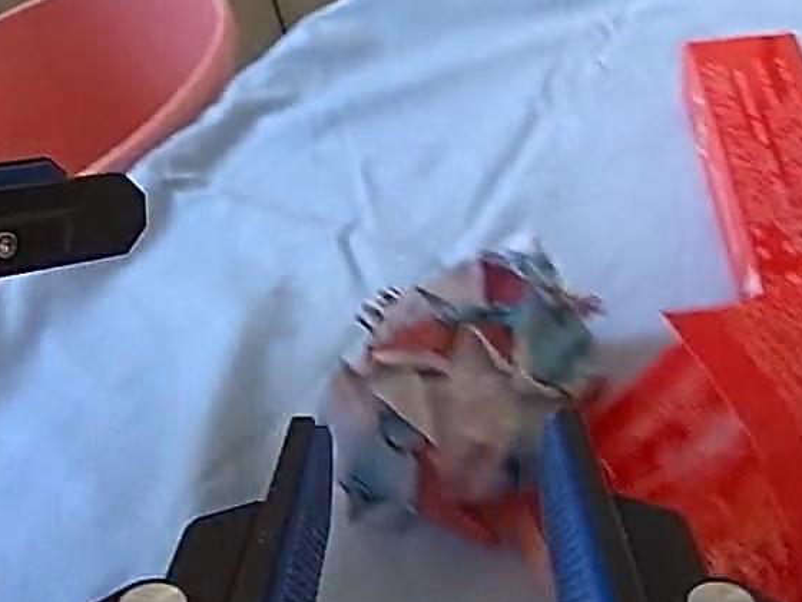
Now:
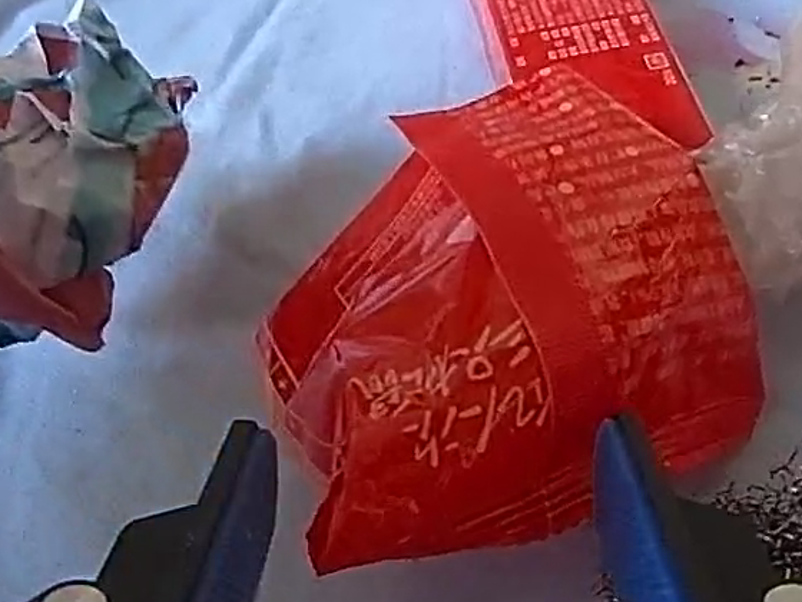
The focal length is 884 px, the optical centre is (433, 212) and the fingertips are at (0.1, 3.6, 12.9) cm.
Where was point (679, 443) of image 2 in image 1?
out of view
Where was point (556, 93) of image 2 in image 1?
out of view
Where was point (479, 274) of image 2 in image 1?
[741, 470]
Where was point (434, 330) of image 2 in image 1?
[701, 514]
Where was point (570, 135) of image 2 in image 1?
out of view
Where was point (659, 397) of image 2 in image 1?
out of view
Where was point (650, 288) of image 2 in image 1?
out of view
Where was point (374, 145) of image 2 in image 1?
[621, 312]
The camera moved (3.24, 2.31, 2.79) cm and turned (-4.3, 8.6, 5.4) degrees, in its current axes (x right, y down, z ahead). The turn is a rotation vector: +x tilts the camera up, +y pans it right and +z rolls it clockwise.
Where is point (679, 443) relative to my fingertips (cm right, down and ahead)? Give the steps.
Same point in image 1: out of view, so can't triangulate
Depth: about 14.2 cm
Right of the camera: about 4.2 cm
Down from the camera: about 3.9 cm
Offset = (right, down, depth) - fingertips = (4.2, 3.9, 14.2) - (0.1, 3.6, 12.9) = (4.1, 0.3, 1.3) cm
If I closed now, would that point be between the fingertips? maybe
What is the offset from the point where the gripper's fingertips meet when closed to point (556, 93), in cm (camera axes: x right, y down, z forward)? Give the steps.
Same point in image 1: out of view, so can't triangulate
Depth: about 17.1 cm
Right of the camera = (x - centre x) * depth / focal length = (556 - 433) * 17.1 / 884 = 2.4 cm
Down from the camera = (y - centre y) * depth / focal length = (93 - 212) * 17.1 / 884 = -2.3 cm
Offset = (right, down, depth) - fingertips = (2.4, -2.3, 17.1) - (0.1, 3.6, 12.9) = (2.3, -5.9, 4.2) cm
If I closed now, would that point be between the fingertips? no
